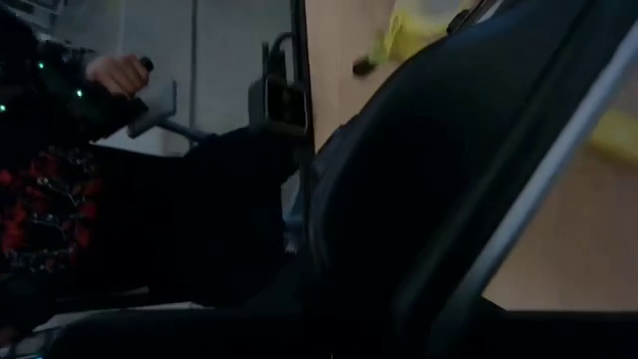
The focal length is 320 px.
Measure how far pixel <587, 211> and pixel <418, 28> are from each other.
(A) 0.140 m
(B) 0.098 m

(A) 0.140 m

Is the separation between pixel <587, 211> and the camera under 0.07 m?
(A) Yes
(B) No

(B) No

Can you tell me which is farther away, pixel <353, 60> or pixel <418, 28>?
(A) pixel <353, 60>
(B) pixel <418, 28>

(A) pixel <353, 60>

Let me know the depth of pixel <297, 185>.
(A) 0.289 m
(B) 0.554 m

(A) 0.289 m

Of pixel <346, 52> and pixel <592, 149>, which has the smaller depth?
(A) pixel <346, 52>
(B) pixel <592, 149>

(B) pixel <592, 149>

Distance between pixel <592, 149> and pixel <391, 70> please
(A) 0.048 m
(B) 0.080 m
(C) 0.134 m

(C) 0.134 m

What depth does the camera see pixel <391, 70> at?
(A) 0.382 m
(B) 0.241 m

(B) 0.241 m

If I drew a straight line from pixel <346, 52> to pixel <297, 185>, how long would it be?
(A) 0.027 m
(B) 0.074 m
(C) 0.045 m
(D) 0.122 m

(D) 0.122 m

